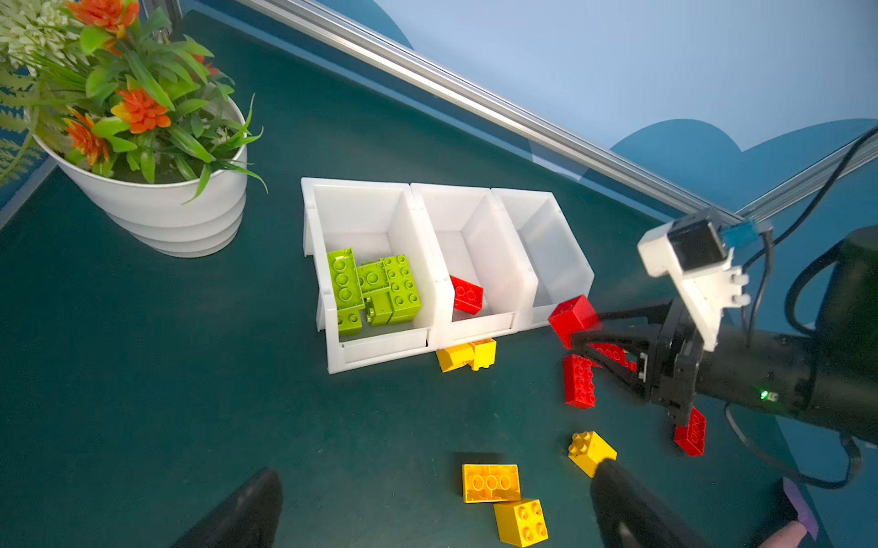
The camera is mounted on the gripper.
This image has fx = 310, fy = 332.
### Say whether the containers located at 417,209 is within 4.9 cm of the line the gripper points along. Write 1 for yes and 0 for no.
1

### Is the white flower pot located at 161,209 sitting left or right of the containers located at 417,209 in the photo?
Left

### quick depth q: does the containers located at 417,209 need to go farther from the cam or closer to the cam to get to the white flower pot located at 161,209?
Closer

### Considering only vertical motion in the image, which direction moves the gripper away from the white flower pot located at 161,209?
Down

